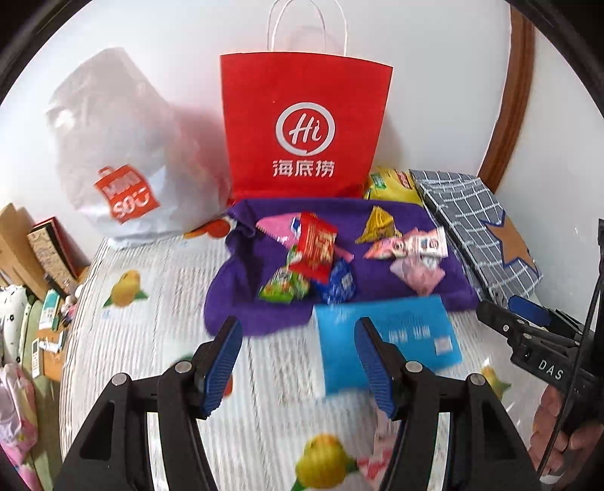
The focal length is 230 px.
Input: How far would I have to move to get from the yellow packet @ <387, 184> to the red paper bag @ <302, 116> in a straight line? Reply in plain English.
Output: Between the yellow packet @ <387, 184> and the red paper bag @ <302, 116>, the distance is 21.9 cm.
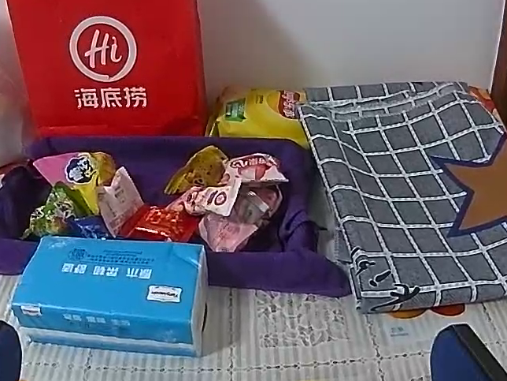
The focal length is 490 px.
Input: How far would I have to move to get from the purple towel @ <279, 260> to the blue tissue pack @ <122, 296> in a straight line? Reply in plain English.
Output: Between the purple towel @ <279, 260> and the blue tissue pack @ <122, 296>, the distance is 14.4 cm.
